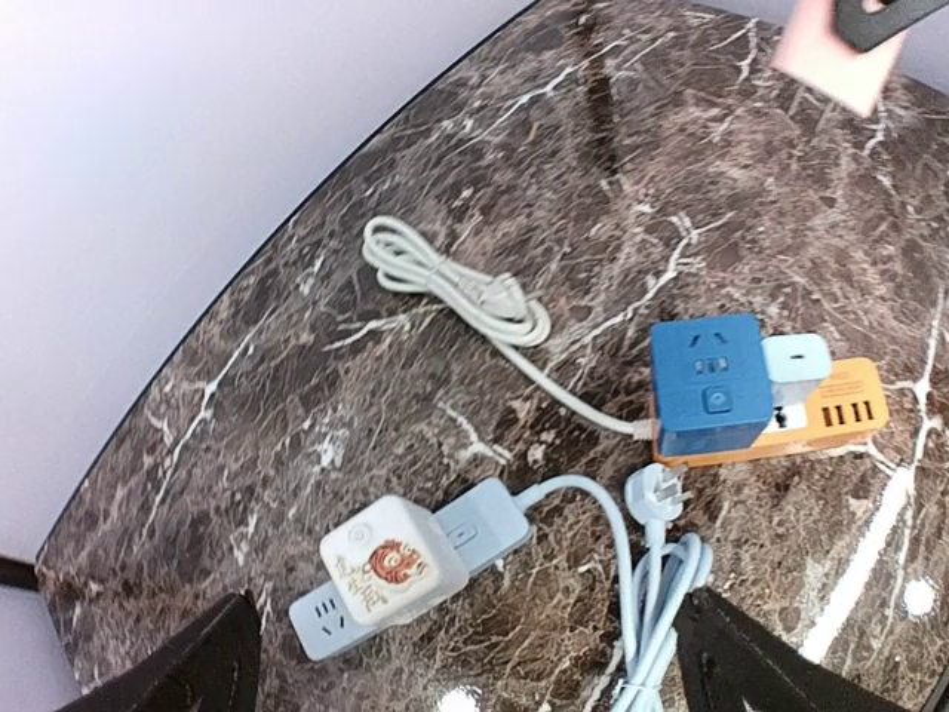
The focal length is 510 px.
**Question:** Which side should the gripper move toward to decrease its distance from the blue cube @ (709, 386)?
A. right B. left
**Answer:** A

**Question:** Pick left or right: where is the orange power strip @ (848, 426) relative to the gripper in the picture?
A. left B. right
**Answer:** B

